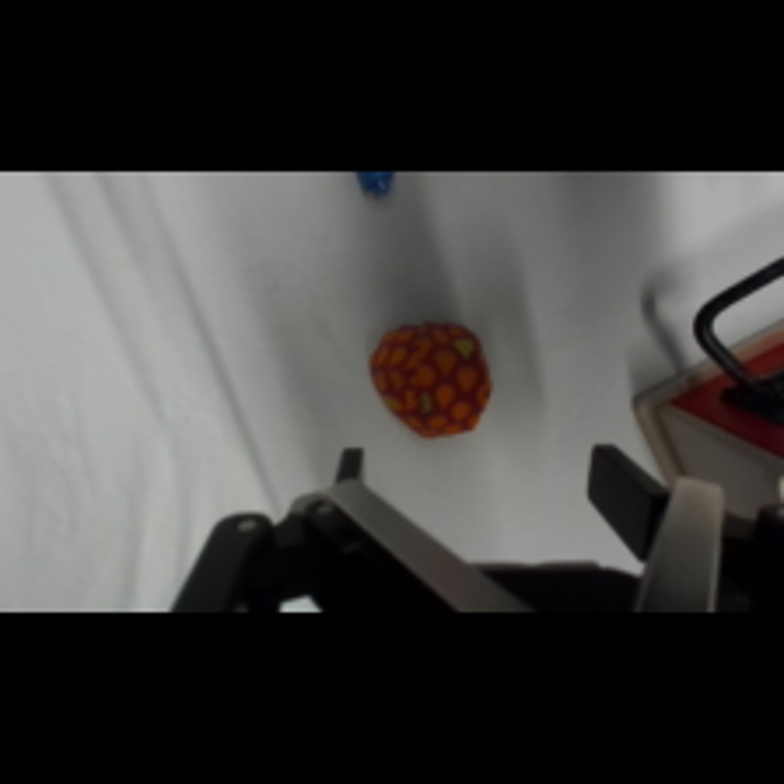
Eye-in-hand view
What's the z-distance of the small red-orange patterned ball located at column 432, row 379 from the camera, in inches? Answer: About 8.4 in from the camera.
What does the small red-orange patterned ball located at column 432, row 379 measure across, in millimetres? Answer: Approximately 62 mm.
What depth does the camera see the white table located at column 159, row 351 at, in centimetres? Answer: 25.8 cm or so.
